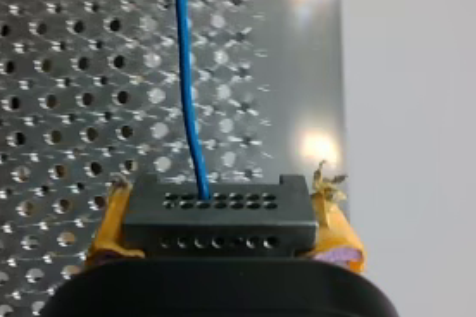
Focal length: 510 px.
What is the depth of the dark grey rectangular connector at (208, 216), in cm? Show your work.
Physical span: about 4.4 cm
Endpoints: (125, 216), (314, 216)
Span in the image = 314 - 125 = 189 px
Distance = focal length * physical span / span in the image = 510 * 4.4 / 189 = 11.9 cm
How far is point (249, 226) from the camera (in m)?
0.116
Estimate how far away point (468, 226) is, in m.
0.345
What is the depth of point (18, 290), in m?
0.306
